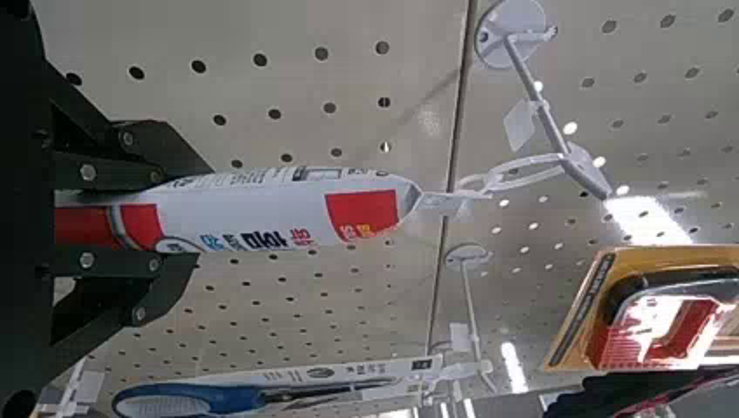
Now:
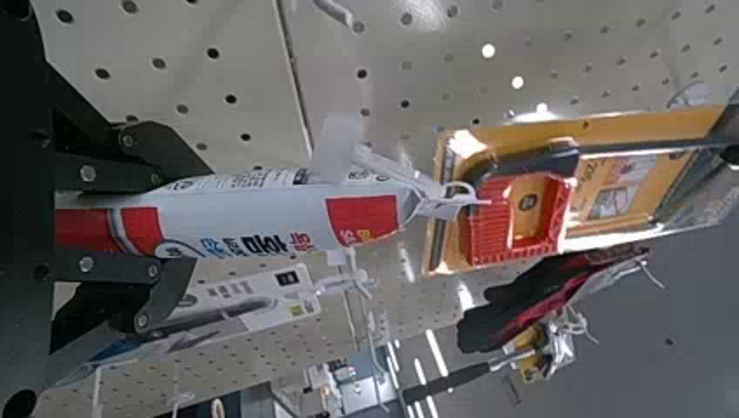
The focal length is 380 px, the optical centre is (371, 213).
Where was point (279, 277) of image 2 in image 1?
[415, 363]
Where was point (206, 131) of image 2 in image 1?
hidden
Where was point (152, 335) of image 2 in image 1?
[281, 397]
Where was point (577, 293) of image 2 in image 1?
[684, 395]
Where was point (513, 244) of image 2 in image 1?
[646, 355]
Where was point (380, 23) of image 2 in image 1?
[545, 131]
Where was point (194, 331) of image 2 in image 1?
[316, 397]
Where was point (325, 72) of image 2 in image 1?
[479, 168]
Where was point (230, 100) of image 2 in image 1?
hidden
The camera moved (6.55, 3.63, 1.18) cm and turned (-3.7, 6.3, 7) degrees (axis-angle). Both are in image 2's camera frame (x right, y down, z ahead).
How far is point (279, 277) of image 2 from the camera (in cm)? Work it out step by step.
In image 1: (415, 363)
Lens distortion: small
With the camera's turn undone = (415, 363) rotated by (3.7, -6.3, -7) degrees = (388, 330)
Shift in x = 388 - 279 = 109 px
Pixels from centre = 388 - 371 = 17 px
Depth = (focal length · move right - pixels from centre · move ahead) / shift = (380 · 6.55 - 17 · 1.18) / 109 = (2489 - 20.06) / 109 = 2468.94 / 109 = 22.7 cm
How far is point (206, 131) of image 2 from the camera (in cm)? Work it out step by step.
In image 1: hidden, so can't triangulate
Estimated depth ≈ 24.0 cm
